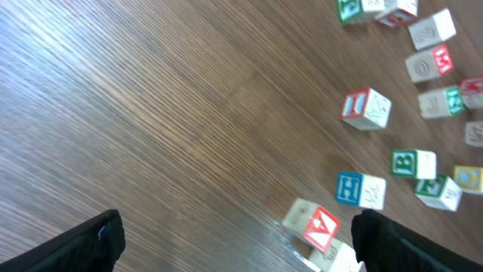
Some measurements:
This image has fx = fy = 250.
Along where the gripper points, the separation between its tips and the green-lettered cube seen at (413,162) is 5.8 inches.
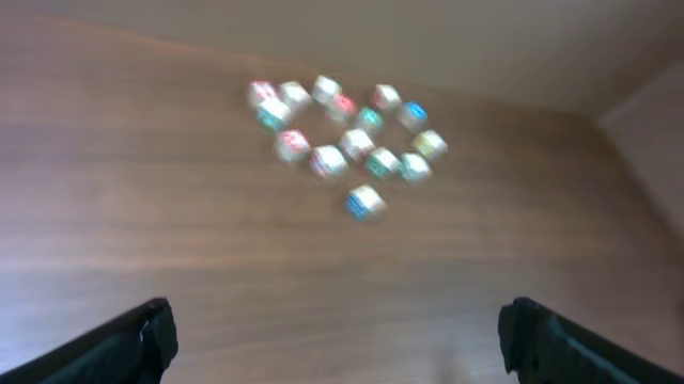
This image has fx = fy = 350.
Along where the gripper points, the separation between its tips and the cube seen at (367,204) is 13.3 inches.
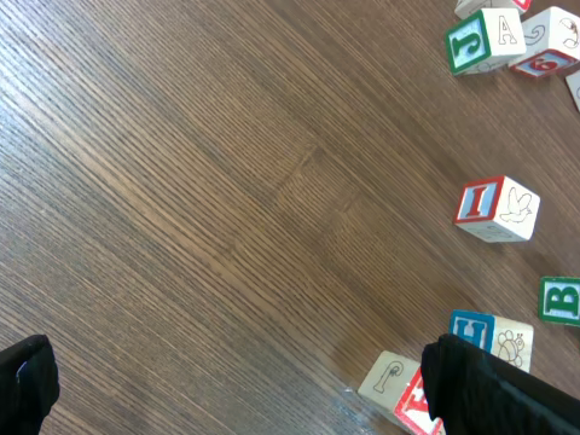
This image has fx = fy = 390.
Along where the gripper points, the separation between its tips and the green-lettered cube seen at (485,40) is 7.4 inches.
